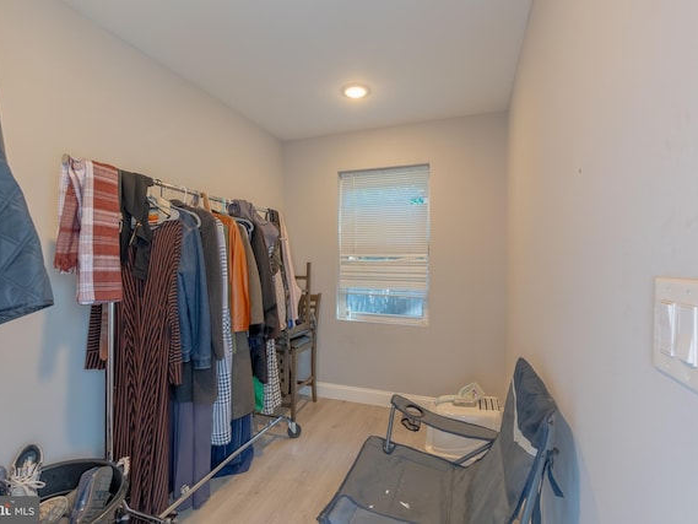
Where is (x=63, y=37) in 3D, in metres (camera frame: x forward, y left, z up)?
(1.48, 1.27, 1.00)

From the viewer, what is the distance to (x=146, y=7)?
153cm

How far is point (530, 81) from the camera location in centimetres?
151

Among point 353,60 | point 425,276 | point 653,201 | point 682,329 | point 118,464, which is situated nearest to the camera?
point 682,329

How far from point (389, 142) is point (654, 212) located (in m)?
2.51

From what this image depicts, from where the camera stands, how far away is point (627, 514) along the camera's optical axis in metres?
0.58

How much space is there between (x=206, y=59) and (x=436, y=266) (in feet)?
6.90

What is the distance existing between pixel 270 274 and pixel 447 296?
1468mm

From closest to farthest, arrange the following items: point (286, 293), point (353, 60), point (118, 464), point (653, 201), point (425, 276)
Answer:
1. point (653, 201)
2. point (118, 464)
3. point (353, 60)
4. point (286, 293)
5. point (425, 276)

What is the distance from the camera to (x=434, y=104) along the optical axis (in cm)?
246

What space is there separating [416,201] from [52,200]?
2.31 m

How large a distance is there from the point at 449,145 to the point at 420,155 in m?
0.24

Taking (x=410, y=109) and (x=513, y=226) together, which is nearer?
(x=513, y=226)

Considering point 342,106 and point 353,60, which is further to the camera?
point 342,106

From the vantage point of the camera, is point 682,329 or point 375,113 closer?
point 682,329

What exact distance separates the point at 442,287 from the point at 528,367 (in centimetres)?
149

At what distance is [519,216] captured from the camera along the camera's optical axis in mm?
1808

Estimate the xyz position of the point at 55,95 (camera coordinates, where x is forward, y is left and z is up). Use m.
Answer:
(1.45, 1.27, 0.72)

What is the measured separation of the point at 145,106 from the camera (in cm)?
186

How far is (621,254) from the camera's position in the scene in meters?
0.62

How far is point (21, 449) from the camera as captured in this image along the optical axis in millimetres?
1351

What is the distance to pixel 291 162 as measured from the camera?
3.17 meters

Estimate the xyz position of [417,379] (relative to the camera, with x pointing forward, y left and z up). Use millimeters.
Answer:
(2790, -569, -977)
